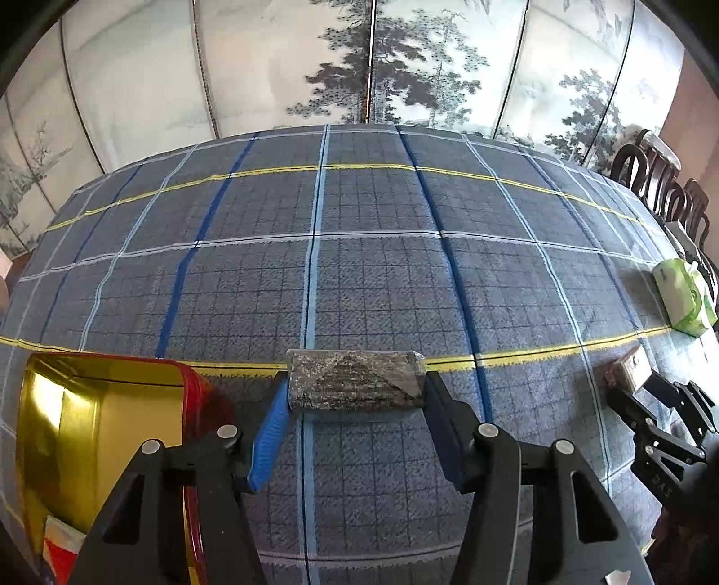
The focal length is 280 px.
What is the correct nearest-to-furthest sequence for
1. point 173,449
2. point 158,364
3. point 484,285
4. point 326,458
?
point 173,449, point 158,364, point 326,458, point 484,285

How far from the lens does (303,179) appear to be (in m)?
0.26

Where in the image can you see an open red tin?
(90, 427)

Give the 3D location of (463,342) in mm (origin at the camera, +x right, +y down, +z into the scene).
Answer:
(66, 23, 164)

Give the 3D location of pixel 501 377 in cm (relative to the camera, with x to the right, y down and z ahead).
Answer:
(8.9, 4.5, 15.2)

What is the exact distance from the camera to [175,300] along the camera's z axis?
17.4 centimetres

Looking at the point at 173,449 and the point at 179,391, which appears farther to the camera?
the point at 179,391

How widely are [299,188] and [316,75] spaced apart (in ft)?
2.06

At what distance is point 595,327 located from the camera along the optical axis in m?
0.17

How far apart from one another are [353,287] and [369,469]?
0.11m

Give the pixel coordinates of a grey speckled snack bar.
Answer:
(354, 380)

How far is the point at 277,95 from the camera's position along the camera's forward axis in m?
0.62

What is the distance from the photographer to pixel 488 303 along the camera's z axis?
0.18 m

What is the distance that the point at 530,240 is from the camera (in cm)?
22.3

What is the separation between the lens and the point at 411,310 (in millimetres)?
176

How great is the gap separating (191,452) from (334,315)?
0.395 feet

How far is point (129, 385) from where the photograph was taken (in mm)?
133

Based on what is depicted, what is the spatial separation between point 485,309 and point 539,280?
71 millimetres
